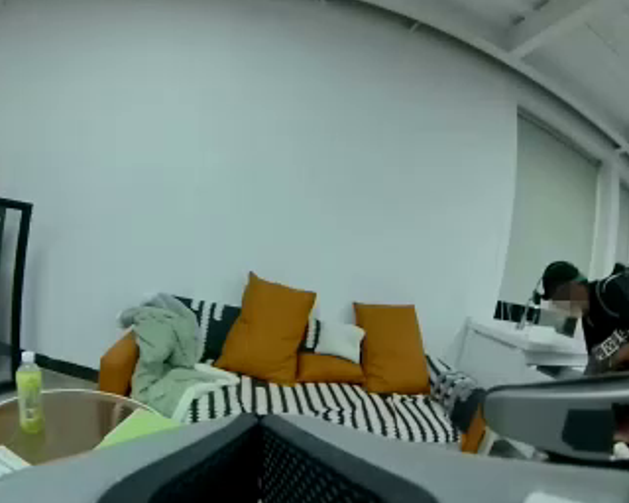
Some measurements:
The spot at pixel (230,287) has a depth from the camera of one hundred sixty centimetres.
The spot at pixel (266,116) has a depth from the camera of one hundred sixty-four centimetres.
The spot at pixel (10,329) has a depth from the camera of one hundred three centimetres.
The spot at pixel (278,177) has a depth from the camera of one hundred sixty-six centimetres.
The spot at pixel (272,160) has a depth from the camera of one hundred sixty-five centimetres.
The spot at pixel (301,197) has a depth from the camera of one hundred sixty-nine centimetres.
The spot at pixel (252,205) lies at roughly one hundred sixty-three centimetres from the camera.
A string stretched from the spot at pixel (266,116) to the spot at pixel (252,205) would measure fifty-three centimetres.
